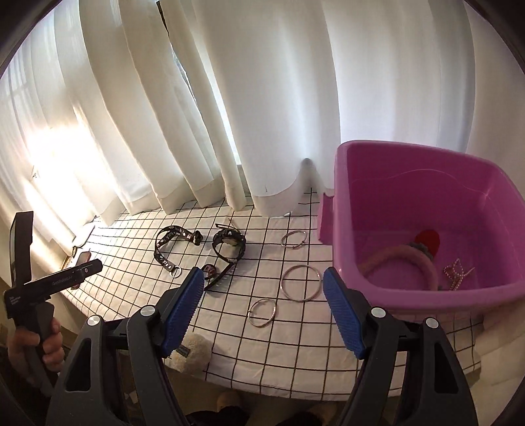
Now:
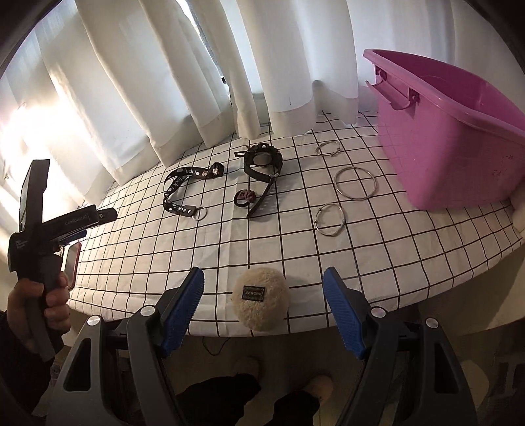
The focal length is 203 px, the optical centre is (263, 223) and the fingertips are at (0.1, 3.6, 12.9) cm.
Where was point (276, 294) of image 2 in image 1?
[195, 356]
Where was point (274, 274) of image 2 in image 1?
[200, 342]
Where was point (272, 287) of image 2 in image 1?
[194, 351]
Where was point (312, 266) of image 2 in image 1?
[234, 344]
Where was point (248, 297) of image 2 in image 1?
[179, 351]
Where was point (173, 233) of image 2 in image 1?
[155, 280]
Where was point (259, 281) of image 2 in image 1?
[188, 344]
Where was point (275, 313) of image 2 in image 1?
[193, 367]
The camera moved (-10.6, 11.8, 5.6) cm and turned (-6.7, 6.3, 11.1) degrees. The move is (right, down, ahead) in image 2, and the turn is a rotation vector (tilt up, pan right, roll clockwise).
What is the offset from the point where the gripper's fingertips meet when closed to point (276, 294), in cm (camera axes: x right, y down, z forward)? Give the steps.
In image 1: (195, 356)
Lens distortion: too large to triangulate
Depth ≈ 20.3 cm
Right of the camera ≈ 1.3 cm
Down from the camera ≈ 7.5 cm
From the fingertips = (right, down, depth) - fingertips = (1.3, 7.5, 20.3) - (0.1, 3.6, 12.9) = (1.2, 3.9, 7.4) cm
Between the fingers? no
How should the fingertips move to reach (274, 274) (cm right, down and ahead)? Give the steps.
In image 1: (200, 342)
Lens distortion: too large to triangulate
Depth ≈ 22.1 cm
Right of the camera = (x - centre x) * depth / focal length = (274 - 263) * 22.1 / 203 = 1.2 cm
Down from the camera = (y - centre y) * depth / focal length = (274 - 223) * 22.1 / 203 = 5.6 cm
From the fingertips = (right, down, depth) - fingertips = (1.2, 5.6, 22.1) - (0.1, 3.6, 12.9) = (1.1, 2.0, 9.2) cm
Between the fingers? no
